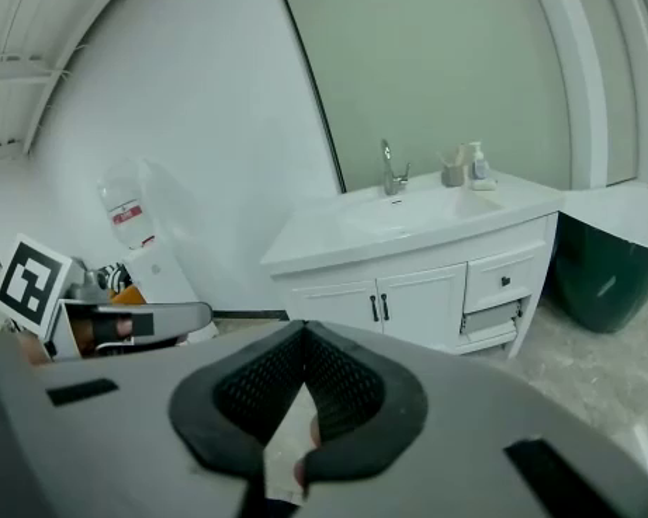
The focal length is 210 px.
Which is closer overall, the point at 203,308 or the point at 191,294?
the point at 203,308

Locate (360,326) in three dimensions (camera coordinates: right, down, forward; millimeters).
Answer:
(137, 255, 801)

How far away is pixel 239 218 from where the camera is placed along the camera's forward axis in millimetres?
1159

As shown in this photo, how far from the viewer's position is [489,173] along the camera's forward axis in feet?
2.635

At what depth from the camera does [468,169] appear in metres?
0.801

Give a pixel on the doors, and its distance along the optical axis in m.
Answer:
(373, 309), 0.742 m

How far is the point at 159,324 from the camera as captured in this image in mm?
158

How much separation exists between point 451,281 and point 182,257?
165.2cm

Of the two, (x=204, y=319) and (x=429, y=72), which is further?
(x=429, y=72)

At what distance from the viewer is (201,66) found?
0.734m

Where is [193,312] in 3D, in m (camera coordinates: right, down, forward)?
(-0.124, 0.055, 0.184)

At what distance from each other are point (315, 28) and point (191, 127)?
0.869 meters

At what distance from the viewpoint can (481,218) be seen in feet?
1.710

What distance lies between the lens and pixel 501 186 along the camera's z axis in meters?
0.682

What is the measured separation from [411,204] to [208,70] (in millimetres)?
1235

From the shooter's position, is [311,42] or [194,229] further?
[194,229]

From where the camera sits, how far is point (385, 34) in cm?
67.9

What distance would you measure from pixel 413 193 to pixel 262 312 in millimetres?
1269
